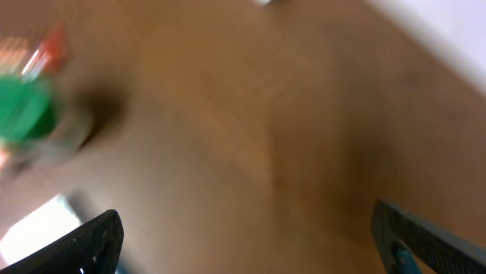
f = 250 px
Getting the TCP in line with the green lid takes 0.174 m left and 0.005 m up.
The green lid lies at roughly 0.198 m from the camera.
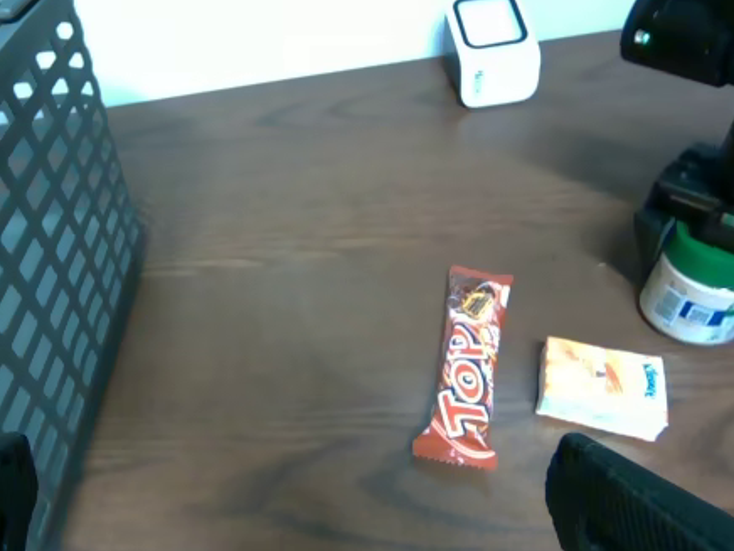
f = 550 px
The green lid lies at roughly 0.349 m from the camera.
